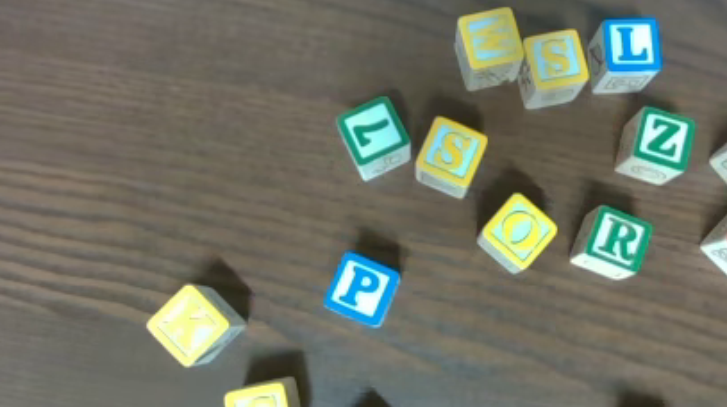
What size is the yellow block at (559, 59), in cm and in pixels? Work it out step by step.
Real size ≈ 3.0 cm
Edge pixels: (529, 66), (583, 54)
Apparent size = √((583 - 529)² + (66 - 54)²) = 55 px
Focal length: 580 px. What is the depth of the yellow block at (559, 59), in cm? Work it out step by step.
Distance from the camera = focal length · real size / apparent size = 580 · 3.0 / 55 = 31.6 cm
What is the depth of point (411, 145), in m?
0.332
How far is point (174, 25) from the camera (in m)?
0.334
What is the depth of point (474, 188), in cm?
33.2
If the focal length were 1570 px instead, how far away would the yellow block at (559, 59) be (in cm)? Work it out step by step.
Distance from the camera = focal length · real size / apparent size = 1570 · 3.0 / 55 = 85.6 cm
